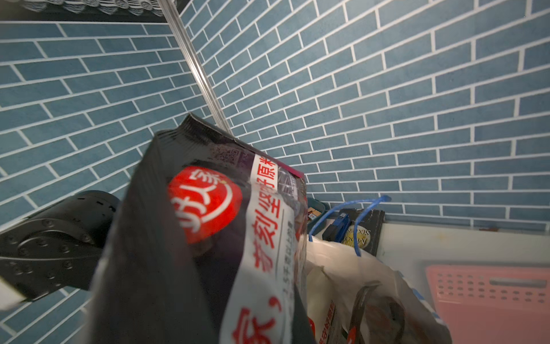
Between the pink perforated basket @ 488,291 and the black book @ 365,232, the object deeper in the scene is the black book.
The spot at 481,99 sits four hundred two millimetres from the camera.
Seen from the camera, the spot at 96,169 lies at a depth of five hundred twenty-two millimetres.
